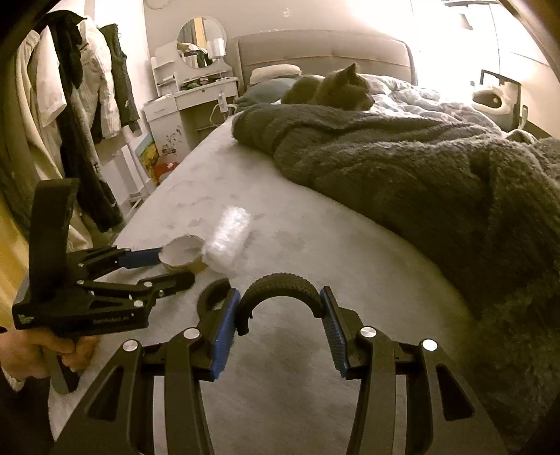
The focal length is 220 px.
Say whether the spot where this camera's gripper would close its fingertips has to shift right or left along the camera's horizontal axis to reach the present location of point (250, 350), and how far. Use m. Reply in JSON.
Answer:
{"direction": "left", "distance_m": 0.021}

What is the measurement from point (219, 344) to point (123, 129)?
1.299 m

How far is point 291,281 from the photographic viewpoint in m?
0.104

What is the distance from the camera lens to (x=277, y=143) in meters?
0.327

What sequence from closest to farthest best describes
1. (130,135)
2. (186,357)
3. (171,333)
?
(186,357), (171,333), (130,135)

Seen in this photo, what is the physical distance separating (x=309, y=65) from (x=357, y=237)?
5.453 ft

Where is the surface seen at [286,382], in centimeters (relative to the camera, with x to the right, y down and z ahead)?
(0.5, 9.1, 11.0)

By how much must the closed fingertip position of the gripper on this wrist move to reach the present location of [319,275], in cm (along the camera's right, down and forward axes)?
(3.1, -0.4, 4.1)

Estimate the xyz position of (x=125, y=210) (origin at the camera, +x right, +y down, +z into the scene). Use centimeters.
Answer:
(-106.7, -17.3, 120.7)

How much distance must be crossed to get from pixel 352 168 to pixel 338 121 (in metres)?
0.145

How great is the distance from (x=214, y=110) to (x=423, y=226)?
5.538 ft

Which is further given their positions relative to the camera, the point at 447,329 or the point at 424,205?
the point at 424,205

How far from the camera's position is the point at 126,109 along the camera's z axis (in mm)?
745

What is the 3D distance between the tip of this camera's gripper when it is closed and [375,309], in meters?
0.071

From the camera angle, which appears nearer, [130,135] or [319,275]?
[319,275]

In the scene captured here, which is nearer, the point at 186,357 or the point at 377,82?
the point at 186,357

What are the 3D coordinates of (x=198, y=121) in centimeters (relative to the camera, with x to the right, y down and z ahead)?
(-66.3, -93.3, 149.5)

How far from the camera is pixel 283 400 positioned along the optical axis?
101 millimetres

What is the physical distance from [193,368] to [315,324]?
9.6 centimetres

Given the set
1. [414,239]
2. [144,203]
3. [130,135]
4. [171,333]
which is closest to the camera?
[171,333]

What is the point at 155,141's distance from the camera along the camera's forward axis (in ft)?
4.714

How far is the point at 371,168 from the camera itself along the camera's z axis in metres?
0.190

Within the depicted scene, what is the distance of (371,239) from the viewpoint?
0.191 metres

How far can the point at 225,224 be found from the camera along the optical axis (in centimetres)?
19.2

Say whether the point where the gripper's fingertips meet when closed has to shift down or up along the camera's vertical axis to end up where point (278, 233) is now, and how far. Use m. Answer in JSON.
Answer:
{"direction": "up", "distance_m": 0.039}

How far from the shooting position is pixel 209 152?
0.508 metres

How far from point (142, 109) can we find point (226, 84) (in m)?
0.713
